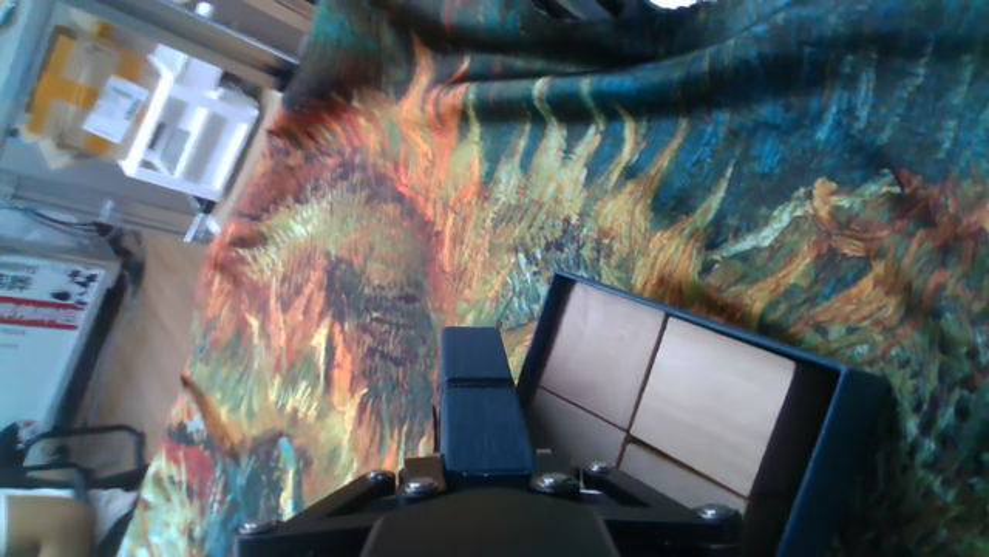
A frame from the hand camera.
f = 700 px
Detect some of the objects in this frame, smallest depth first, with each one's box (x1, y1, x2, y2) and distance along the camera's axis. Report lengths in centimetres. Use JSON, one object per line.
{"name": "dark blue box", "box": [518, 274, 889, 557], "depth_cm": 27.0}
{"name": "light wooden block", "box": [632, 319, 796, 495], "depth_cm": 31.0}
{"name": "light wooden block", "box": [620, 444, 746, 512], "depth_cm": 31.3}
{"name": "light wooden block", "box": [541, 285, 664, 429], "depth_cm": 34.7}
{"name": "light wooden block", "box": [527, 388, 626, 466], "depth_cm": 35.6}
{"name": "yellow cardboard box", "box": [26, 31, 161, 159], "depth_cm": 143.0}
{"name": "white red printed box", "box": [0, 254, 105, 427], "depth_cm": 267.5}

